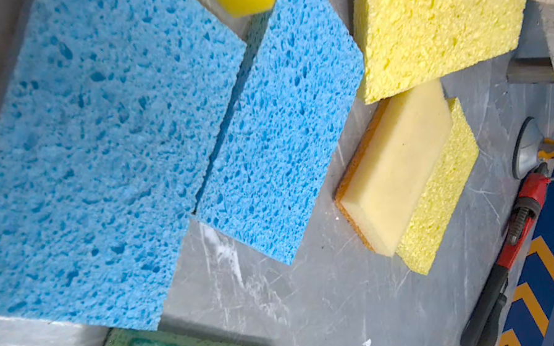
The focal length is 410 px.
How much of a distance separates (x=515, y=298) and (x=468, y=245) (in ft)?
1.19

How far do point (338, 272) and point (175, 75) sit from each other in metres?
0.18

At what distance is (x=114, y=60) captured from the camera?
0.14 m

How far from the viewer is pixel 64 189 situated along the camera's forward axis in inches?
5.35

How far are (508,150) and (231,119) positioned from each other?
454mm

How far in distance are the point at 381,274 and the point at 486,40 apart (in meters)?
0.17

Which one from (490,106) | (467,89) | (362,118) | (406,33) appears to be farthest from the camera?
(490,106)

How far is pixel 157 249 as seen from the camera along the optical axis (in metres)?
0.16

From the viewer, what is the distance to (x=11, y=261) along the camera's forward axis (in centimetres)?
12.6

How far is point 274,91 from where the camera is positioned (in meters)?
0.20

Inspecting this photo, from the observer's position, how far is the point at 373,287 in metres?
0.33

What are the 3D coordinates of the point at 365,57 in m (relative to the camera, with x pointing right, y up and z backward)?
(0.050, 0.060, -0.249)

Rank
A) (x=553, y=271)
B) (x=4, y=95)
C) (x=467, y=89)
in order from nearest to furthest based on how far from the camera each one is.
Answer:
(x=4, y=95), (x=467, y=89), (x=553, y=271)

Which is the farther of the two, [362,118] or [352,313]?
[352,313]

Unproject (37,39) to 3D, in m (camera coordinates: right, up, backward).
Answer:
(-0.071, 0.036, -0.128)

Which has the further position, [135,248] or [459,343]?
[459,343]

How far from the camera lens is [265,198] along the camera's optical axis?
206mm

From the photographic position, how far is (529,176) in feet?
1.91

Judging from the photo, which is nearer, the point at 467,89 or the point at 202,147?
the point at 202,147

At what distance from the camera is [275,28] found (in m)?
0.20

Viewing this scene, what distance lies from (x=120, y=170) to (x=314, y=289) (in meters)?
0.17

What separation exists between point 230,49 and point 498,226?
0.50m

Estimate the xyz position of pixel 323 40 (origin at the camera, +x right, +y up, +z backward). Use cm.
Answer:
(2.3, 6.1, -22.3)
